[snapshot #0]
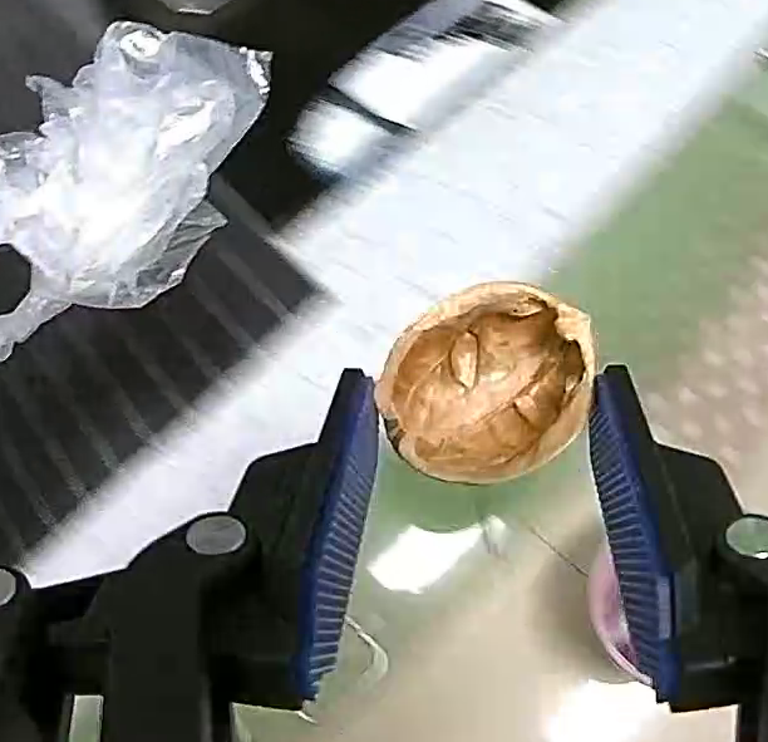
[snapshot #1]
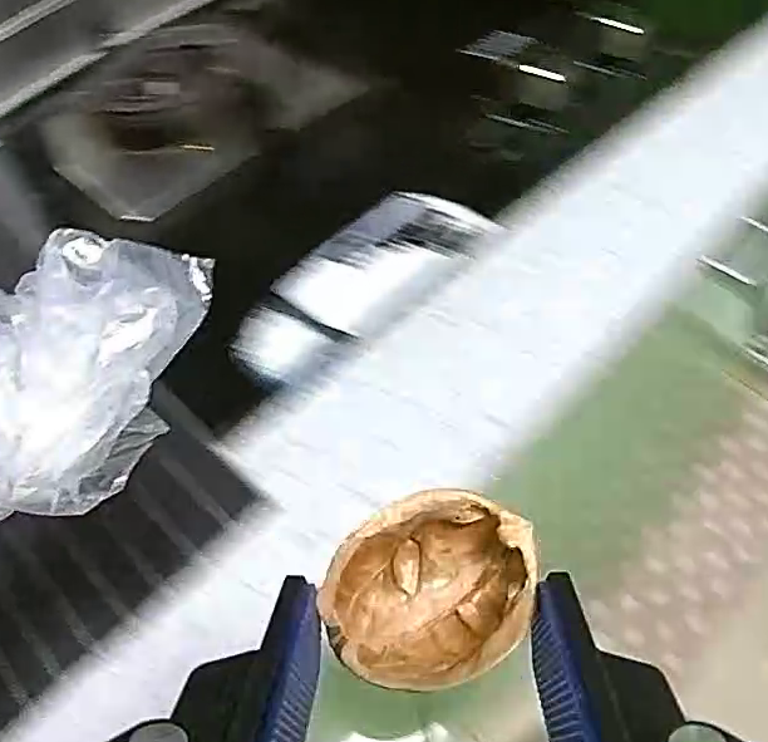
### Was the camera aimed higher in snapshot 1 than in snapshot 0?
yes

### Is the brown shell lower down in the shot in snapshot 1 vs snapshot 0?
yes

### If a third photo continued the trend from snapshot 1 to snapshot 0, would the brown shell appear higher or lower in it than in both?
higher

